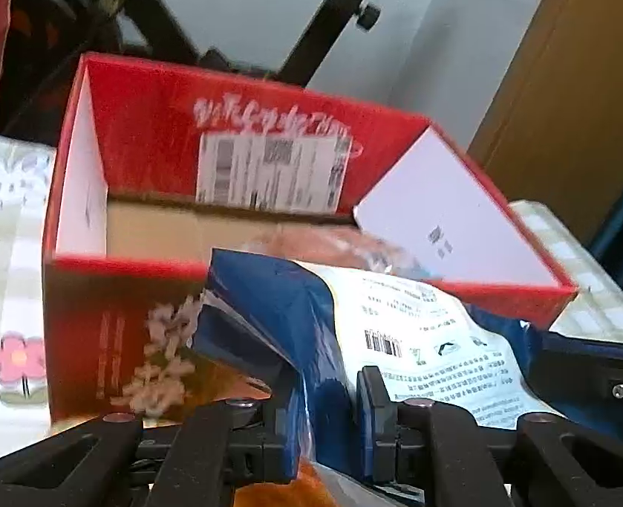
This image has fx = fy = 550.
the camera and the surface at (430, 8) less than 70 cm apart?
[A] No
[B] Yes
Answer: A
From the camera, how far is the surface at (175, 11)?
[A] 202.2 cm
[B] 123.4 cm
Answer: B
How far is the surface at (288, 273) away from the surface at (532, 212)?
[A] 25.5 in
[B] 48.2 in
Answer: A
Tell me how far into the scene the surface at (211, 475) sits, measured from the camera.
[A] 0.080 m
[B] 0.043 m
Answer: A
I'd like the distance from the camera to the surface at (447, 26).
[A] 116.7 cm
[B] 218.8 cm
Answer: A
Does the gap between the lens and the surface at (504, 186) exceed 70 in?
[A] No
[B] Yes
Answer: A
